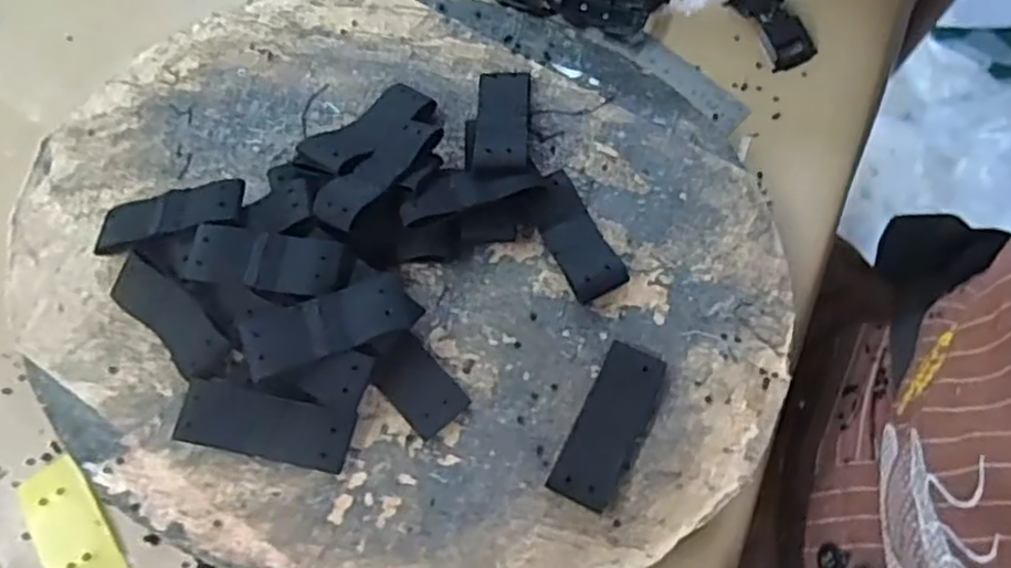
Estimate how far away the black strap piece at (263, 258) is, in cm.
31.6
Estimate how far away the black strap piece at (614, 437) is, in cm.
30.4
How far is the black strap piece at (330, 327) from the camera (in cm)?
30.2
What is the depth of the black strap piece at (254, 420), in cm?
30.1
